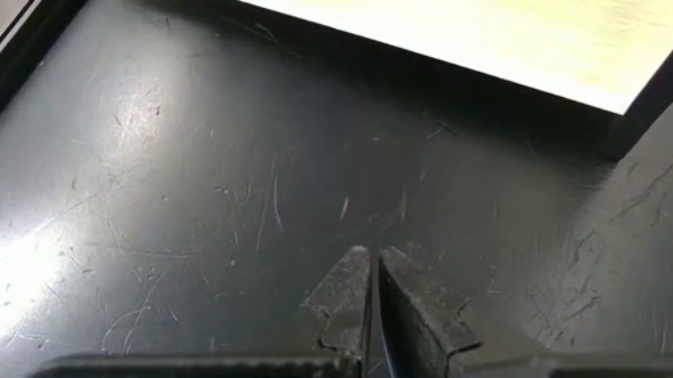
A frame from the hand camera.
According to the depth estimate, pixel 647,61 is 7in from the camera.
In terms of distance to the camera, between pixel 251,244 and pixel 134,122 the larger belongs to pixel 134,122.
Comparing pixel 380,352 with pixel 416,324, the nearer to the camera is pixel 416,324.
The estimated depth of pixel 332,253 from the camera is 9in.
